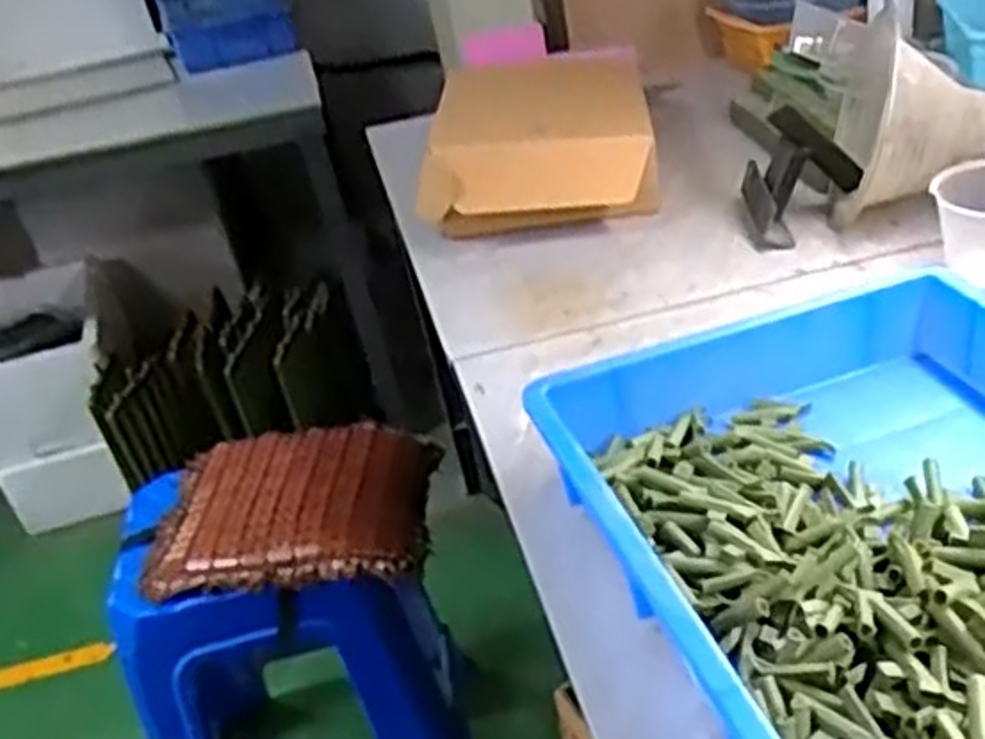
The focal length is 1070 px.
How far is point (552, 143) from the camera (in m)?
1.258
